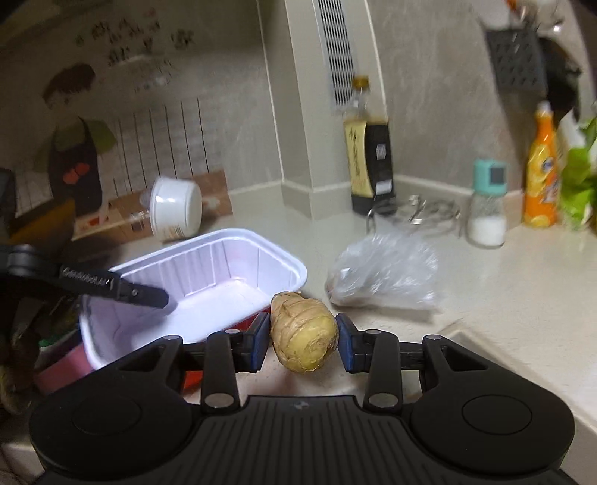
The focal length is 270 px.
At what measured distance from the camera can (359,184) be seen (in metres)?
0.504

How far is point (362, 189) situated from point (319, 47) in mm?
308

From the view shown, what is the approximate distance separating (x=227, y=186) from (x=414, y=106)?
473mm

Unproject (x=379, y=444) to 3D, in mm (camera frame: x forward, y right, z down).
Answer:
(43, 15, 37)

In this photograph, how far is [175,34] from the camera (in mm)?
478

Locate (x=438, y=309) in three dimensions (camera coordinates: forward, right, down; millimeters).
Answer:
(234, 128, 53)

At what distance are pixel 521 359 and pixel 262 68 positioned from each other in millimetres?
752

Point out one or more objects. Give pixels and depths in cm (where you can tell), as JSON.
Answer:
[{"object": "teal-capped jar", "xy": [487, 202], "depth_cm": 31.2}, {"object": "tray", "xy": [209, 276]}, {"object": "clear plastic bag", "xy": [384, 276]}, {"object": "orange detergent bottle", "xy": [541, 175]}, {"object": "dark sauce bottle", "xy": [369, 164], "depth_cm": 46.3}]

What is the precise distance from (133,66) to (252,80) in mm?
312

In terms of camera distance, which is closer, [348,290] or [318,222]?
[348,290]

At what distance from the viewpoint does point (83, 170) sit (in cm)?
51.0

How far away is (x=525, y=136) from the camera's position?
12.94 inches

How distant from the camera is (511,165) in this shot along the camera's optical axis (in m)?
0.344

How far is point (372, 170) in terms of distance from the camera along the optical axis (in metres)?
0.467

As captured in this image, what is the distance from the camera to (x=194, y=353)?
0.085 metres

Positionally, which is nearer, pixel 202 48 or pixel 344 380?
pixel 344 380

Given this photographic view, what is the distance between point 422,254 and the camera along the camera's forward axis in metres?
0.211
